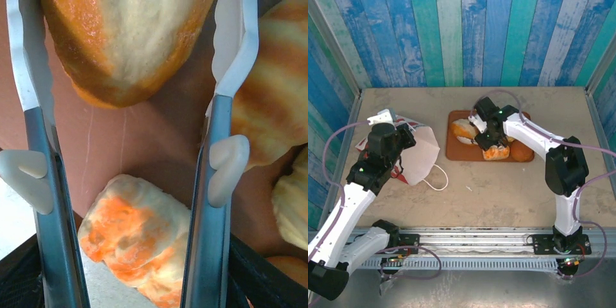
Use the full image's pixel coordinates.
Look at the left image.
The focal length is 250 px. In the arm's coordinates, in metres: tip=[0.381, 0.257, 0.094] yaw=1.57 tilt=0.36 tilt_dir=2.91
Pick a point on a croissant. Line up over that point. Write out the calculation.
Croissant: pixel (285, 84)
Going straight down, the gripper lands at: (125, 204)
Gap right in the image ≈ 0.083 m
Gap up in the image ≈ 0.062 m
Image right, in the arm's axes = (cos(yaw), sin(yaw)) = (cos(1.57), sin(1.57)) = (0.001, 1.000)
Image up, in the arm's axes = (-sin(yaw), cos(yaw)) = (-1.000, 0.001)
Move = gap right · image right + gap up · image up = 0.083 · (0.001, 1.000) + 0.062 · (-1.000, 0.001) = (-0.062, 0.083) m
Target = tip + move = (0.381, 0.257) + (-0.062, 0.083) = (0.319, 0.340) m
Distance to move = √((-0.062)² + 0.083²) = 0.104 m
Lined up before the move (within 0.02 m)? 0.104 ≥ 0.02, so no
